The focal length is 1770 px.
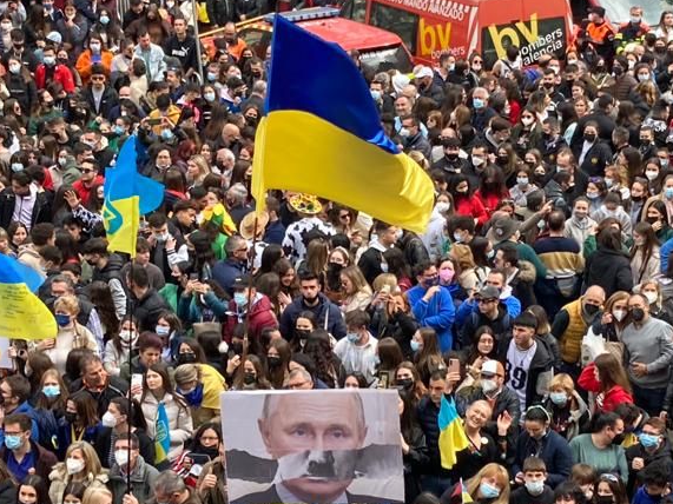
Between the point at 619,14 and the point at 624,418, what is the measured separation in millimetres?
13348

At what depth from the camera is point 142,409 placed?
10.4 m

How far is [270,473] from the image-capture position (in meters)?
8.79

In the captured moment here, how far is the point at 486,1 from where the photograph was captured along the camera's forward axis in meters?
20.1

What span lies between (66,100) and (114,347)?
7980mm

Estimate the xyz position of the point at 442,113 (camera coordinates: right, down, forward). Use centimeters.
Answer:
(102, -133, 1701)

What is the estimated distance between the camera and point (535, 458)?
363 inches

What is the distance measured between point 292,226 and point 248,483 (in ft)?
15.6

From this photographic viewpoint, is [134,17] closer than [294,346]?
No

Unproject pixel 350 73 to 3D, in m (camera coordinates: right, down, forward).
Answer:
(0.08, -0.97, 9.70)

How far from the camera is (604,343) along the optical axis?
1120cm

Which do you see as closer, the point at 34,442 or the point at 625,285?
the point at 34,442

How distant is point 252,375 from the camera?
420 inches

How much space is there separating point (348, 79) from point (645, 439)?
2547 mm

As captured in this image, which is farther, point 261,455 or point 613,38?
point 613,38

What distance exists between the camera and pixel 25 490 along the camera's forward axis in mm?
9281

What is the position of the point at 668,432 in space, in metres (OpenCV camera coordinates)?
(1.95, 1.06, 10.38)

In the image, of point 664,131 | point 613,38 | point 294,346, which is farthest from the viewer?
point 613,38

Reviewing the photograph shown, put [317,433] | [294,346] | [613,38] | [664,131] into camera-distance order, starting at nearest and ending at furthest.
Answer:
[317,433] → [294,346] → [664,131] → [613,38]

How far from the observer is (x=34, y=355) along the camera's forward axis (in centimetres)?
1084

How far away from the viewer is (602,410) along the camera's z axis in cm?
1034

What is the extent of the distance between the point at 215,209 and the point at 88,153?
8.08ft

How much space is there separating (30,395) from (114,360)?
1.12 m
